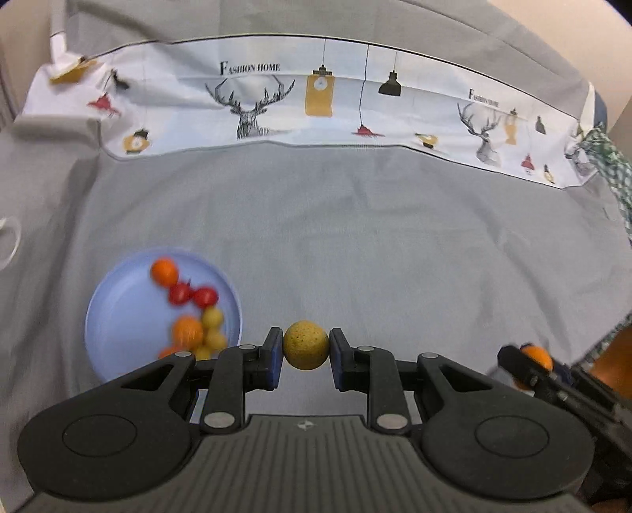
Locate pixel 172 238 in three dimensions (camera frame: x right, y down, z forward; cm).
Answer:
(-19.4, -3.6, 38.7)

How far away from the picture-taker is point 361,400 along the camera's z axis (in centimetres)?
31.8

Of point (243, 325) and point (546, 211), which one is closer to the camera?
point (243, 325)

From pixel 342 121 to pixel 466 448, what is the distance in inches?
25.63

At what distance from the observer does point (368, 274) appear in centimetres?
41.7

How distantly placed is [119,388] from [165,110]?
61.1 centimetres

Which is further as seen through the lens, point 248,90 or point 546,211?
point 546,211

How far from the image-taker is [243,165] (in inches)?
18.74

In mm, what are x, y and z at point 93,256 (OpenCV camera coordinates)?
(-310, -10, 340)

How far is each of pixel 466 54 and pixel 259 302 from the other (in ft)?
2.42

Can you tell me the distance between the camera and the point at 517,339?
39.2 cm

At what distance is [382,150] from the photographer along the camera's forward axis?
54.3 centimetres

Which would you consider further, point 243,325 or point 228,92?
point 228,92

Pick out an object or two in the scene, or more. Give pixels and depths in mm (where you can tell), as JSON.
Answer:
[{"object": "mandarin", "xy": [535, 357]}, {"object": "blue plate", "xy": [118, 315], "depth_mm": 303}, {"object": "white printed cloth", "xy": [316, 107], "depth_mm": 583}, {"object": "green-and-white checked fabric", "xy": [610, 165]}, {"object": "small speckled yellow fruit", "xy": [306, 344], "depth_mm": 125}, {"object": "grey cloth", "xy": [375, 244], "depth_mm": 447}]

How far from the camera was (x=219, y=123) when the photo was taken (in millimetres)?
538

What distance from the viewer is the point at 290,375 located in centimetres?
32.1

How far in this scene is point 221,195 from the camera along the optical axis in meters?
0.44

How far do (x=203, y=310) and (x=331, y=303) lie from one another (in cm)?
16.3
